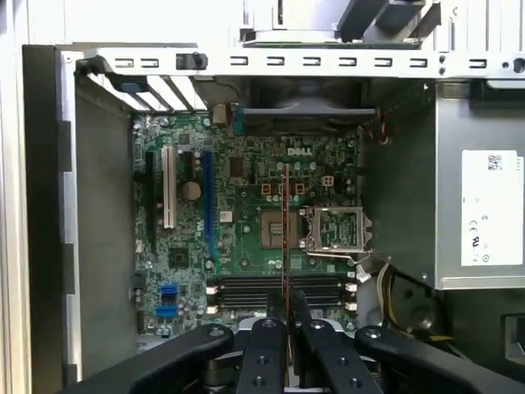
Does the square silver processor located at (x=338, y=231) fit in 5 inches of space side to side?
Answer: Yep
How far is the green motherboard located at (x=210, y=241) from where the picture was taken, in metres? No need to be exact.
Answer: Around 0.36 metres.
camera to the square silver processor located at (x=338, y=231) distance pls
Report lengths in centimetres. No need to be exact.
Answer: Its depth is about 36 centimetres.
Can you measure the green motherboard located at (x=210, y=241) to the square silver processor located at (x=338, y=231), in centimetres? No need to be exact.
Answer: It's about 14 centimetres.
